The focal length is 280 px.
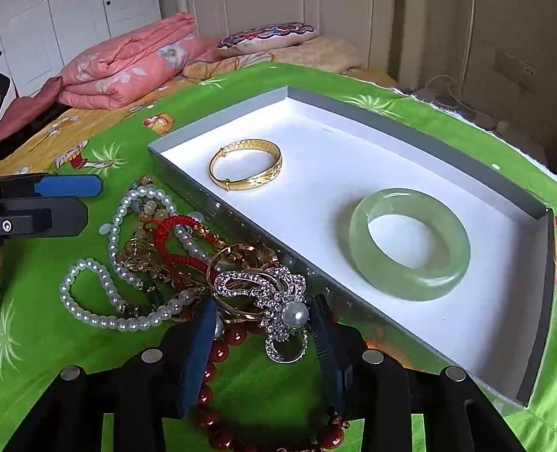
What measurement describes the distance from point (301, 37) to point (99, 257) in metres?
0.987

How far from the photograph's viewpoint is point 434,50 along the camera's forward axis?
725 millimetres

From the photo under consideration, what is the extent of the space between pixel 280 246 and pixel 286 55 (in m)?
0.855

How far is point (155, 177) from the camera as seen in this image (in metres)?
0.223

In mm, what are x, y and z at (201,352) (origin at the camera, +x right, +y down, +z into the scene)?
(-25, 42, 85)

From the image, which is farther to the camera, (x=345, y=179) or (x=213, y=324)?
(x=345, y=179)

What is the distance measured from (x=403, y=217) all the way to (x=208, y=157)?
166 mm

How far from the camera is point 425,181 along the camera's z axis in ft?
0.679

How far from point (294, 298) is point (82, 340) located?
126 mm

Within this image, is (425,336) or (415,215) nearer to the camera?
(425,336)

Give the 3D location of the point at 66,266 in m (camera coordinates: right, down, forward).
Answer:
(-0.156, 0.028, 0.162)

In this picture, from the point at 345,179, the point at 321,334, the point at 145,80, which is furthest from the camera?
the point at 145,80

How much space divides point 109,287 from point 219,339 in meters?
0.079

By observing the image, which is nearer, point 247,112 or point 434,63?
point 247,112

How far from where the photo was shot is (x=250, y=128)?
266 millimetres

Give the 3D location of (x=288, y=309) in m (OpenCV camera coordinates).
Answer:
(0.004, 0.034, 0.110)

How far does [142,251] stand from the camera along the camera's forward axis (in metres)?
0.162

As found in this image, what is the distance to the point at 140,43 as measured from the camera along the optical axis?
0.812 meters

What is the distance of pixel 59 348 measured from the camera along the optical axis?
119mm

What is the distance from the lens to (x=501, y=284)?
0.137 metres

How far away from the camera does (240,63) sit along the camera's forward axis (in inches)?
32.45

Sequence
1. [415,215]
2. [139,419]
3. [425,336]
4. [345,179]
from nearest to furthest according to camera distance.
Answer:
[139,419] → [425,336] → [415,215] → [345,179]

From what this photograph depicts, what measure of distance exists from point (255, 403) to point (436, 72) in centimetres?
107.9
